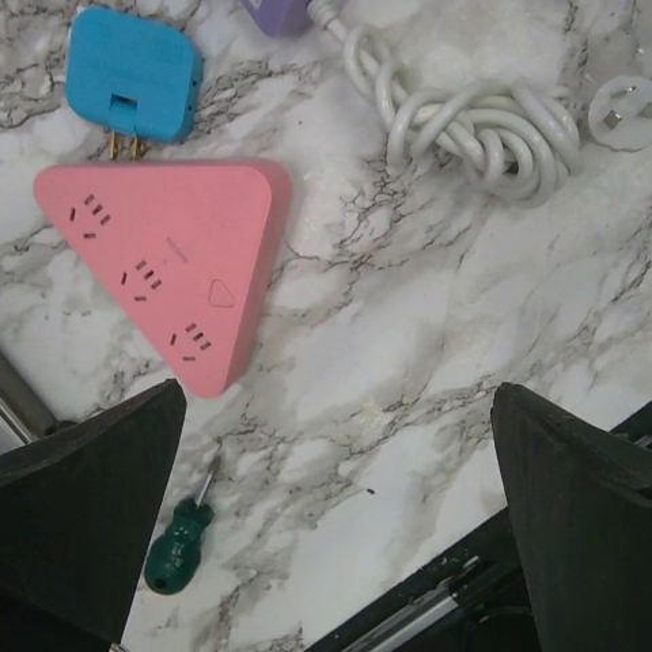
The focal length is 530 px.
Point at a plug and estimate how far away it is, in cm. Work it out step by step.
Pixel: (628, 112)
Endpoints: (629, 76), (629, 150)
Size in the image = 150 − 76 = 74 px
Real size ≈ 3.5 cm
Distance from the camera = focal length × real size ÷ size in the image = 530 × 3.5 ÷ 74 = 25.1 cm
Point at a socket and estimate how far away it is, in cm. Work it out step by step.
Pixel: (178, 237)
Endpoints: (162, 162), (166, 361)
Size in the image = √((166 − 162)² + (361 − 162)²) = 199 px
Real size ≈ 10.7 cm
Distance from the camera = focal length × real size ÷ size in the image = 530 × 10.7 ÷ 199 = 28.5 cm
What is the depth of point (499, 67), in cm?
28.0
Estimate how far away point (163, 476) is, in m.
0.138
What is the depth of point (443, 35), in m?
0.277
